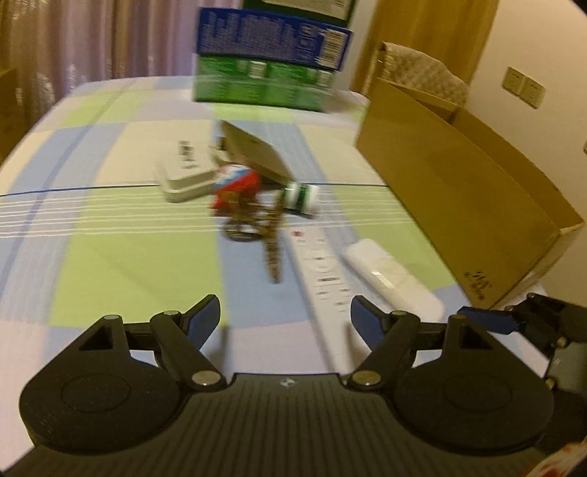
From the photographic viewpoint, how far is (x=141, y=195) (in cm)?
26.2

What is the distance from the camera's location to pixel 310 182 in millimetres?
337

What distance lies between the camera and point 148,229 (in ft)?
0.76

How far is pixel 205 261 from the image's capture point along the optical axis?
0.733 ft

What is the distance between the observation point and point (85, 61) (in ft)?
3.04

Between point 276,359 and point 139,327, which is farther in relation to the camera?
point 276,359

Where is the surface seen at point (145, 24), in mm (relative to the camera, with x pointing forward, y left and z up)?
(913, 698, 1025)

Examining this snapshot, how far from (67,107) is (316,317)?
0.60m

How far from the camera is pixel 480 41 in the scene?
0.63m

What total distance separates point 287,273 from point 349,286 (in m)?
0.06

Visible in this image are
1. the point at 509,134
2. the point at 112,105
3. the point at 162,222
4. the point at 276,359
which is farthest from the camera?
the point at 509,134

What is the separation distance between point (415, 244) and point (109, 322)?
11.94 inches

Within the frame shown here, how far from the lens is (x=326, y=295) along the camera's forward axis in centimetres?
22.4

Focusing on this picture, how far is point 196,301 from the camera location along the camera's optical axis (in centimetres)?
19.4

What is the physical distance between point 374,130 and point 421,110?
10.7 centimetres

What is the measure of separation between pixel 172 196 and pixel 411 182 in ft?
0.93

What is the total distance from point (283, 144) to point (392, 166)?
16.2cm

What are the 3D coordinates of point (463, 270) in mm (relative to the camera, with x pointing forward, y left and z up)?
(253, -192, -41)

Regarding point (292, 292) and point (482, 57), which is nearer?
point (292, 292)

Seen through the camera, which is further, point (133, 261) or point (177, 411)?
point (133, 261)

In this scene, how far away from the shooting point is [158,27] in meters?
0.95

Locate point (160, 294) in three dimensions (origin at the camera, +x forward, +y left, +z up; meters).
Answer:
(0.190, 0.097, -0.047)

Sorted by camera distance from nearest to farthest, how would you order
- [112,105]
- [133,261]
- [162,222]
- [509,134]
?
[133,261] < [162,222] < [112,105] < [509,134]
